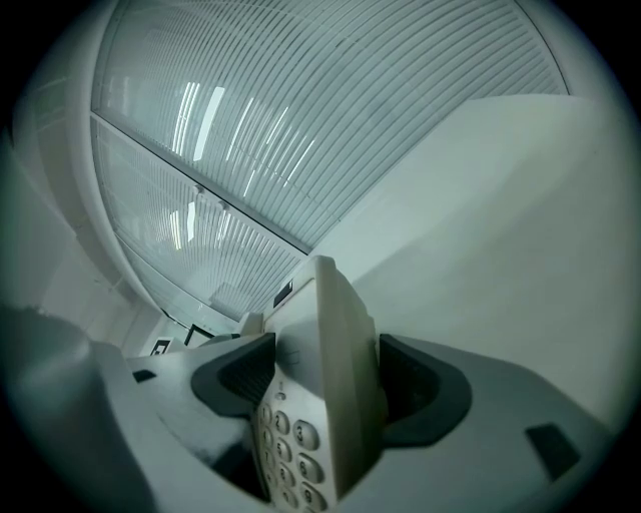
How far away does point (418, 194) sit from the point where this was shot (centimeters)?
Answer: Around 19.0 cm
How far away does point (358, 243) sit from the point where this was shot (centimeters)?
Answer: Around 26.4 cm
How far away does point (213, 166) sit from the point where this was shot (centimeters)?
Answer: Around 37.5 cm
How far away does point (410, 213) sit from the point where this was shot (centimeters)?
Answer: Around 18.5 cm
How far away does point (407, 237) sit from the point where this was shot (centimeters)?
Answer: Around 16.7 cm
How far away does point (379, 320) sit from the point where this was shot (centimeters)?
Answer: Around 13.6 cm
